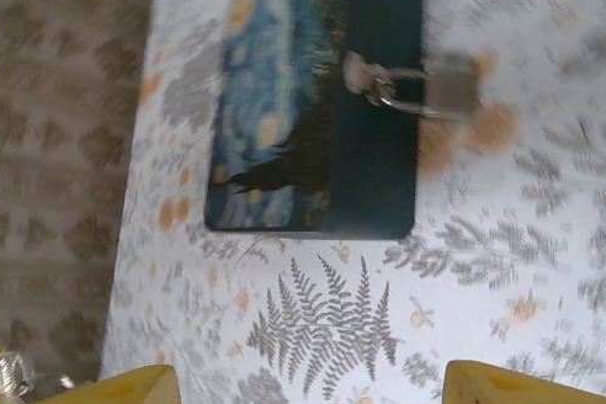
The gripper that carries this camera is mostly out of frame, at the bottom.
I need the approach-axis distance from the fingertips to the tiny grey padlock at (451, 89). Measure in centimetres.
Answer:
19.6
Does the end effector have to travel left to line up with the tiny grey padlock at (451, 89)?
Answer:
nope
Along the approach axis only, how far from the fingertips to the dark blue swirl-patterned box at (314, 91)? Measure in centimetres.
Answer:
19.7
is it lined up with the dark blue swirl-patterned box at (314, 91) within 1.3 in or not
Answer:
yep
